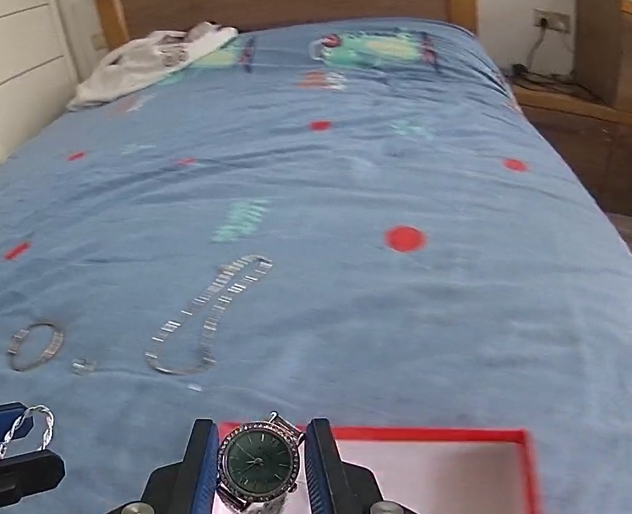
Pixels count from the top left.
Work out which of the point at (471, 73) and the point at (506, 308) is closer to the camera.

The point at (506, 308)

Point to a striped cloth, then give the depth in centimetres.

Not in the image

Looking at this photo, what's the depth of the point at (298, 307) in centimetres?

39.9 centimeters

